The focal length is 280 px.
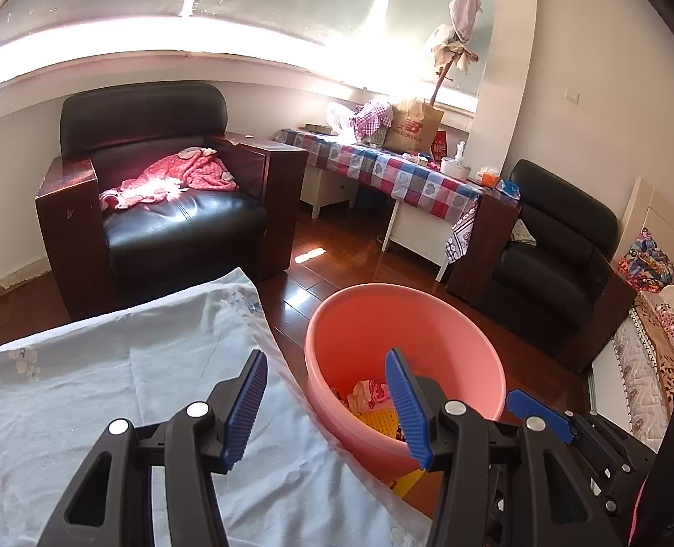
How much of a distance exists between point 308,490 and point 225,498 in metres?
0.065

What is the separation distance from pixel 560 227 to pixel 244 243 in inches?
63.41

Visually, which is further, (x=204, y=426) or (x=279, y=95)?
(x=279, y=95)

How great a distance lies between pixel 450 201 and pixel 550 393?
993mm

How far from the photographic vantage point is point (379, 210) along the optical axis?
2.112m

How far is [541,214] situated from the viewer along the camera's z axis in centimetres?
127.2

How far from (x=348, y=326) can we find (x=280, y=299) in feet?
2.525

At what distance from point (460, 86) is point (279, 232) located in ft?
5.273

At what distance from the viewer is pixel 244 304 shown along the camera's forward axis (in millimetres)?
317

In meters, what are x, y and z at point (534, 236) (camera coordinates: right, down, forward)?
(1.092, -0.216, 1.275)

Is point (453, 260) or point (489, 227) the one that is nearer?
point (489, 227)

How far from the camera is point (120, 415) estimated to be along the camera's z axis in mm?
173

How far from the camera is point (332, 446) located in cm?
19.4

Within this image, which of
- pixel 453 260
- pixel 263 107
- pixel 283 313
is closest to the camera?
pixel 283 313

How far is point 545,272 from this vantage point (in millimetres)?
1020

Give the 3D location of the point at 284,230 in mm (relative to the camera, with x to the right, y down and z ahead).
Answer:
(-204, -167, 1081)

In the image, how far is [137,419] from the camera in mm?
178

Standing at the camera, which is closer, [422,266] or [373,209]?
[422,266]

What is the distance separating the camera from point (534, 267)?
1.042 meters

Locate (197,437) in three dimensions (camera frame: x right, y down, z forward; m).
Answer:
(-0.039, 0.046, 0.063)

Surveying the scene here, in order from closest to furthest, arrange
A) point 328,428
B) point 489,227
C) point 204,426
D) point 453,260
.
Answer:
point 204,426 → point 328,428 → point 489,227 → point 453,260

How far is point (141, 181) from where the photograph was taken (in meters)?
0.829
